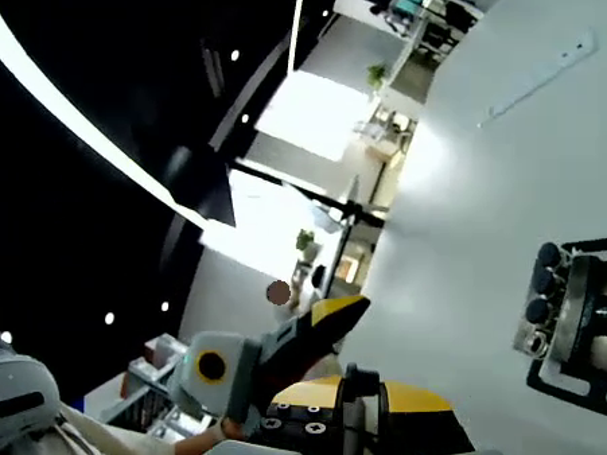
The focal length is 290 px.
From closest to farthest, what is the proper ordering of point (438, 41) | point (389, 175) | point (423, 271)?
point (423, 271), point (438, 41), point (389, 175)

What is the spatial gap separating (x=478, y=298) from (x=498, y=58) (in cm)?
54.7

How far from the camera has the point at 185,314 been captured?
4460 mm

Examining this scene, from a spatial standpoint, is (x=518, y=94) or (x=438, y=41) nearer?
(x=518, y=94)

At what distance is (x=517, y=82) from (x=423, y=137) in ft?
1.57

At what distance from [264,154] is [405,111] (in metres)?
2.49

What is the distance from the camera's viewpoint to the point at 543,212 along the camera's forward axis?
0.765ft

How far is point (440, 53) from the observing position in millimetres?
2999

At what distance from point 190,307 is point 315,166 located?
3.22 m

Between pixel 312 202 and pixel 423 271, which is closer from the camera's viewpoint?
pixel 423 271

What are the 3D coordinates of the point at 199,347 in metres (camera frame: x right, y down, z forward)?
(-0.094, 0.102, 0.223)

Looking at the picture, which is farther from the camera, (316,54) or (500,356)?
(316,54)

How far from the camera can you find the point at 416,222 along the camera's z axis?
0.61 meters

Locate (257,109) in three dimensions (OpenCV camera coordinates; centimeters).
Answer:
(-90.5, -215.6, 493.5)

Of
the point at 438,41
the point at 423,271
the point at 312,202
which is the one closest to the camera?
the point at 423,271

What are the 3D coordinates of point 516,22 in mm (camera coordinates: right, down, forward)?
(456, -499, 394)

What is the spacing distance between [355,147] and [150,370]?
4548 millimetres

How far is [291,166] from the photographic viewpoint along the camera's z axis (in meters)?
4.89

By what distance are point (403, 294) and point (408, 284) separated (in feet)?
0.08

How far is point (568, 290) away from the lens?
0.13m

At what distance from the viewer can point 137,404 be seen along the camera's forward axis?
149.7cm

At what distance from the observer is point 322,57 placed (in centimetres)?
499.2

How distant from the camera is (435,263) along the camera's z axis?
45.4cm
